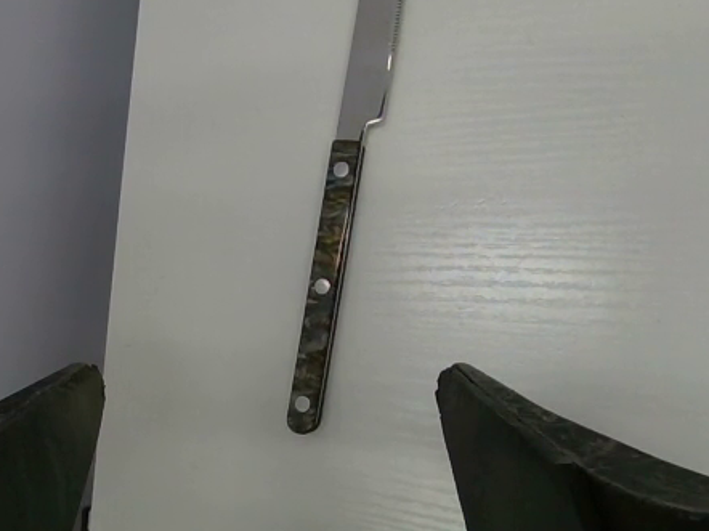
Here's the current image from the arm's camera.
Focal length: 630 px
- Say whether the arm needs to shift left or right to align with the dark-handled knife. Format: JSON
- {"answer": "right"}
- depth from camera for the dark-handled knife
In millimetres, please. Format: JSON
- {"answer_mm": 246}
